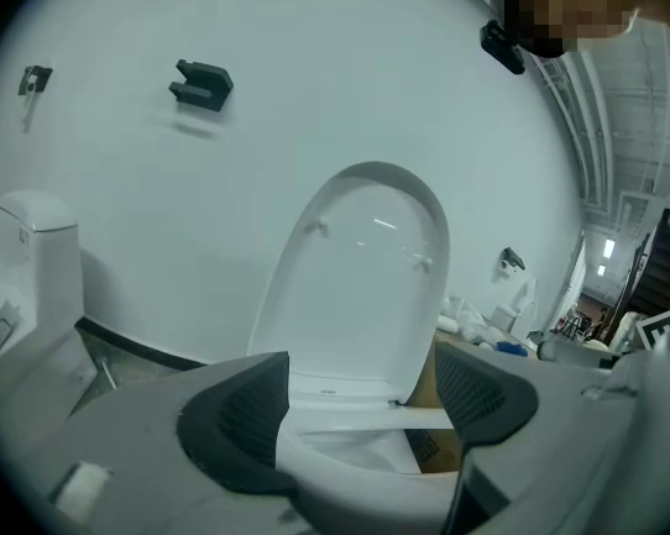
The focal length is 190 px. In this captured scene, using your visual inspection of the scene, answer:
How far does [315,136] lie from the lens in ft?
1.63

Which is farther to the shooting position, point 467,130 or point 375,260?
point 467,130

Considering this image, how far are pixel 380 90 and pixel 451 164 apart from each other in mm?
420

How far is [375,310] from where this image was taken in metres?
0.40

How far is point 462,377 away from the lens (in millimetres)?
59

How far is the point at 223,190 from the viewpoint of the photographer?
0.50 metres

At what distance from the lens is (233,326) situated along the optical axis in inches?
25.70

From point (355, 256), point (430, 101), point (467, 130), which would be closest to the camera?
point (355, 256)

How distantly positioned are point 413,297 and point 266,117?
25.46 inches

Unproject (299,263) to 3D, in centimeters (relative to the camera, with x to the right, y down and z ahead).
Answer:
(-6.5, -0.7, 34.6)

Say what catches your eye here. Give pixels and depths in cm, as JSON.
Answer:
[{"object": "seat", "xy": [359, 269], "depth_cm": 37.5}]

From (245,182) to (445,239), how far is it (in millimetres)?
568

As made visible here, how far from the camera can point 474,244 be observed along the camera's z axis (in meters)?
0.81

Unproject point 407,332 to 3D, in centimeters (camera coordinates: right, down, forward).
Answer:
(17.0, 16.1, 41.7)

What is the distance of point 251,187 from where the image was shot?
1.685ft

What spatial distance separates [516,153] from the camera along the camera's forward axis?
0.68 m

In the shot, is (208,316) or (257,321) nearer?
(257,321)

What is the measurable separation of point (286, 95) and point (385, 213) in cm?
48.5
